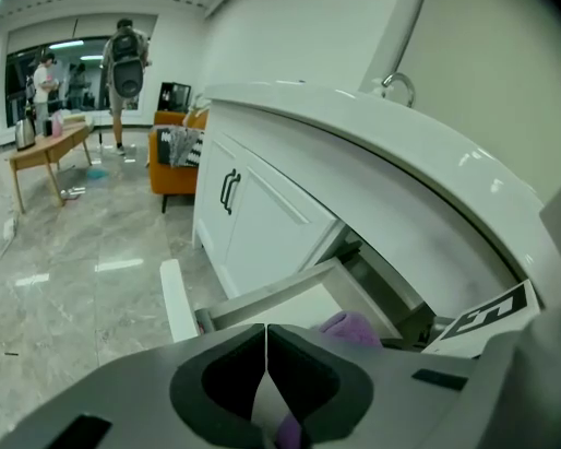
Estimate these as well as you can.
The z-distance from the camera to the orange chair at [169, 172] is 844 millimeters.
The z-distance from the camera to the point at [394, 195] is 164 millimeters.
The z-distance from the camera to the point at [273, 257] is 336 millimeters.
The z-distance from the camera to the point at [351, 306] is 247 millimeters.
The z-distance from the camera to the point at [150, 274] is 621 millimeters.
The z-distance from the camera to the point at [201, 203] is 665 millimeters.
